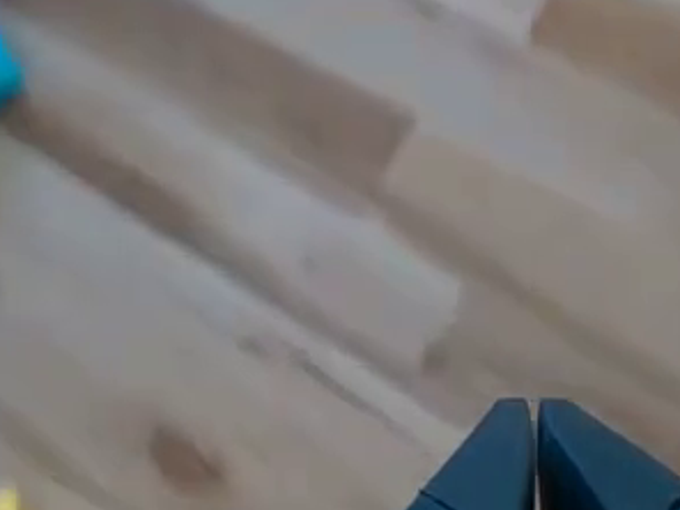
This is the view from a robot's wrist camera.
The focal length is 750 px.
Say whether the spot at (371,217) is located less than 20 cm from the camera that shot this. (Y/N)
N
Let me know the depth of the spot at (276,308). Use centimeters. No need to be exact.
28 cm
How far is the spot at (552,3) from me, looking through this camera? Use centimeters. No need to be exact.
27 cm
